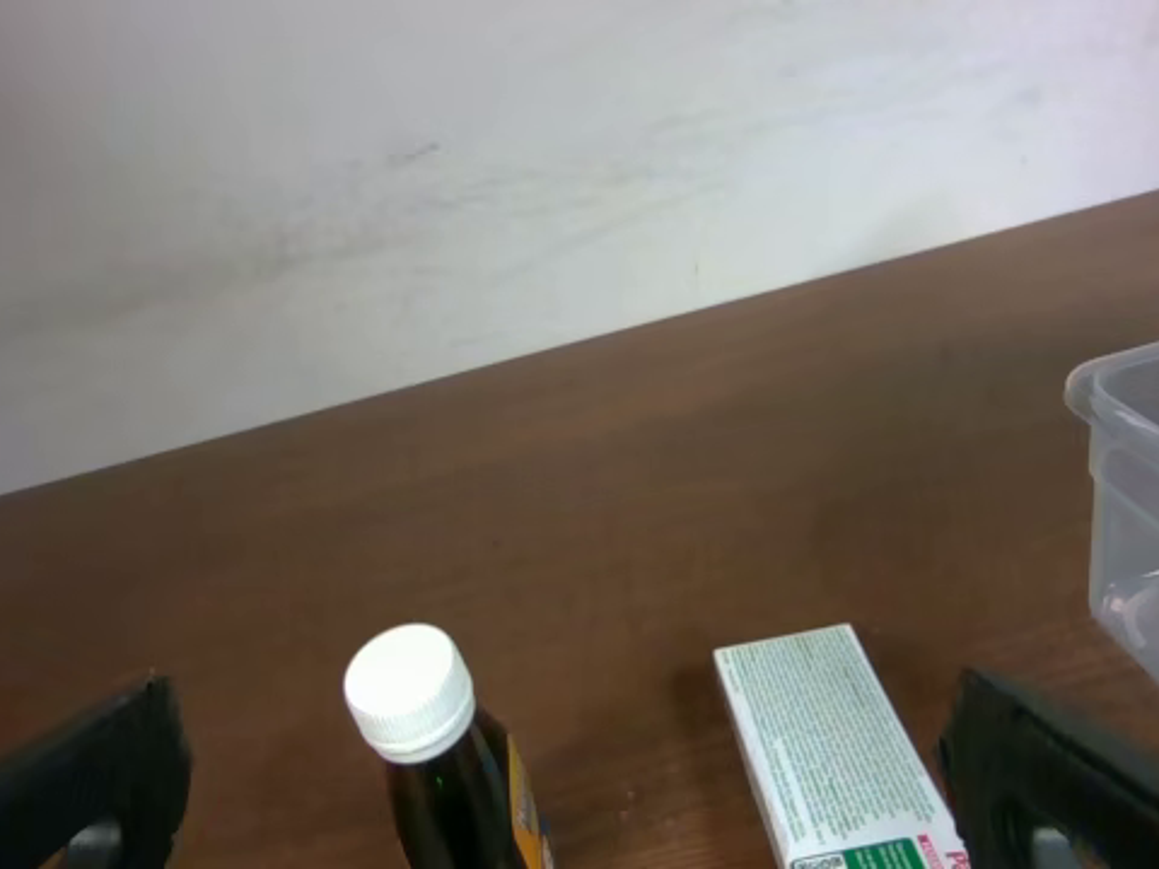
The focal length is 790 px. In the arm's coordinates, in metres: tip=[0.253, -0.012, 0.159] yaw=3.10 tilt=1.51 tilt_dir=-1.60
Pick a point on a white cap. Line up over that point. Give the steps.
White cap: at (406, 677)
Where the gripper would land: below the image
Error right in the image ≈ -0.047 m
Error up in the image ≈ 0.058 m
Image right, in the arm's axes = (cos(yaw), sin(yaw)) = (cos(3.10), sin(3.10)) = (-0.999, 0.042)
Image up, in the arm's axes = (-sin(yaw), cos(yaw)) = (-0.042, -0.999)
Move = error right · image right + error up · image up = -0.047 · (-0.999, 0.042) + 0.058 · (-0.042, -0.999) = (0.045, -0.060) m
Target = tip + move = (0.253, -0.012) + (0.045, -0.060) = (0.298, -0.072) m
Distance to move = √(0.045² + (-0.060)²) = 0.075 m
Lined up before the move (within 0.02 m)? 0.075 ≥ 0.02, so no
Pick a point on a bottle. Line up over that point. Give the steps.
Bottle: at (464, 809)
Where the gripper would land: below the image
Error right in the image ≈ -0.045 m
Error up in the image ≈ 0.052 m
Image right, in the arm's axes = (cos(yaw), sin(yaw)) = (cos(3.10), sin(3.10)) = (-0.999, 0.042)
Image up, in the arm's axes = (-sin(yaw), cos(yaw)) = (-0.042, -0.999)
Move = error right · image right + error up · image up = -0.045 · (-0.999, 0.042) + 0.052 · (-0.042, -0.999) = (0.043, -0.054) m
Target = tip + move = (0.253, -0.012) + (0.043, -0.054) = (0.296, -0.066) m
Distance to move = √(0.043² + (-0.054)²) = 0.069 m
Lined up before the move (within 0.02 m)? 0.069 ≥ 0.02, so no
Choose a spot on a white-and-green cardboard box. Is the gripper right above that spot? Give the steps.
White-and-green cardboard box: at (846, 795)
Where the gripper would land: below the image
Error right in the image ≈ 0.051 m
Error up in the image ≈ 0.083 m
Image right, in the arm's axes = (cos(yaw), sin(yaw)) = (cos(3.10), sin(3.10)) = (-0.999, 0.042)
Image up, in the arm's axes = (-sin(yaw), cos(yaw)) = (-0.042, -0.999)
Move = error right · image right + error up · image up = 0.051 · (-0.999, 0.042) + 0.083 · (-0.042, -0.999) = (-0.054, -0.081) m
Target = tip + move = (0.253, -0.012) + (-0.054, -0.081) = (0.199, -0.093) m
Distance to move = √((-0.054)² + (-0.081)²) = 0.097 m
Lined up (within 0.02 m)? 0.097 ≥ 0.02, so no
